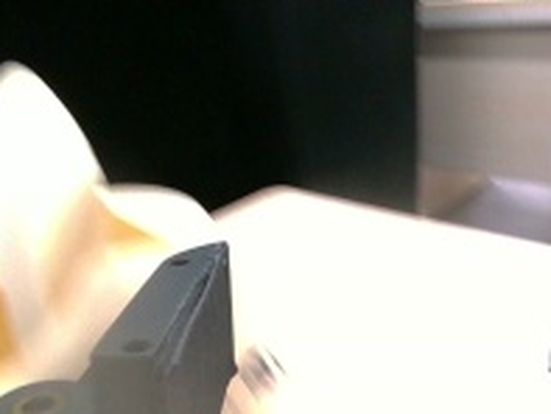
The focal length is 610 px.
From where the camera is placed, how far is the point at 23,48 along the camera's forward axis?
1385 mm

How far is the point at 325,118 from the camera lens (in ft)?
4.634

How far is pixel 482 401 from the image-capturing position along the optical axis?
0.344 meters

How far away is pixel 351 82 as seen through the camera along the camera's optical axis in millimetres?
1398

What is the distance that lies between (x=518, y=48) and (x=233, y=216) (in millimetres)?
1097

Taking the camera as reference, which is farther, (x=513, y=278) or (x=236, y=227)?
(x=236, y=227)

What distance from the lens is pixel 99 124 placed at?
152.8 centimetres

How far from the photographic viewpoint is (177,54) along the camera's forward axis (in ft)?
5.353

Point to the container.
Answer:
(12, 320)

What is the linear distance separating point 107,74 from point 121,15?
14.2cm

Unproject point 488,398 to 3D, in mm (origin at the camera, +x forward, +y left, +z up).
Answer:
(346, -127, -115)

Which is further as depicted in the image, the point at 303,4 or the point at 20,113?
the point at 303,4

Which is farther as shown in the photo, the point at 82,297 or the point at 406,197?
the point at 406,197

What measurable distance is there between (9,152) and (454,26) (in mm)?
1576

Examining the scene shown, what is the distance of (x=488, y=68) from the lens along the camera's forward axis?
155.7cm

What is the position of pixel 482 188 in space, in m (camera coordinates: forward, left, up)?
(2.121, -0.743, 0.065)

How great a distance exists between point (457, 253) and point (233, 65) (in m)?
1.149

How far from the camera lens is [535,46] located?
4.741 feet
